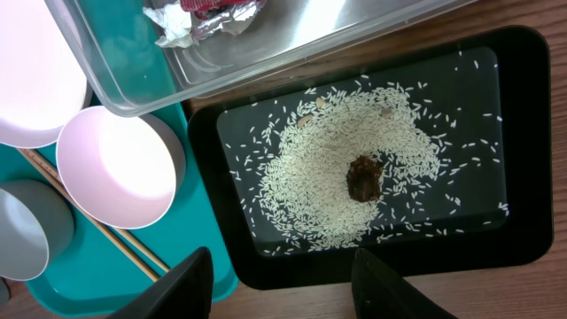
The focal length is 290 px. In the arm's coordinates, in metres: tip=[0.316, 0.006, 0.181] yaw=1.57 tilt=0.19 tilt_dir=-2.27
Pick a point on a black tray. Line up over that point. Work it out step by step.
Black tray: pixel (507, 243)
Going straight down, the gripper lands at: (311, 136)
Offset right in the image: about 0.181 m
Offset up in the image: about -0.087 m
Image right, in the arm's axes = (cos(yaw), sin(yaw)) = (cos(1.57), sin(1.57)) = (0.001, 1.000)
Image up, in the arm's axes = (-sin(yaw), cos(yaw)) = (-1.000, 0.001)
Move = offset right * image right + offset up * image up = 0.181 * (0.001, 1.000) + (-0.087) * (-1.000, 0.001) = (0.087, 0.181) m
New position = tip + move = (0.316, 0.006) + (0.087, 0.181) = (0.403, 0.187) m
Distance to move = sqrt(0.087^2 + 0.181^2) = 0.201 m
Lined up before moving (within 0.02 m)? 0.201 >= 0.02, so no
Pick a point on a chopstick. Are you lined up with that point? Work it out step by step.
Chopstick: pixel (44, 167)
Going straight down, the gripper lands at: (311, 136)
Offset right in the image: about -0.302 m
Offset up in the image: about -0.048 m
Image right, in the arm's axes = (cos(yaw), sin(yaw)) = (cos(1.57), sin(1.57)) = (0.001, 1.000)
Image up, in the arm's axes = (-sin(yaw), cos(yaw)) = (-1.000, 0.001)
Move = offset right * image right + offset up * image up = -0.302 * (0.001, 1.000) + (-0.048) * (-1.000, 0.001) = (0.048, -0.302) m
New position = tip + move = (0.316, 0.006) + (0.048, -0.302) = (0.364, -0.296) m
Distance to move = sqrt(0.048^2 + (-0.302)^2) = 0.306 m
Lined up (within 0.02 m)? 0.306 >= 0.02, so no
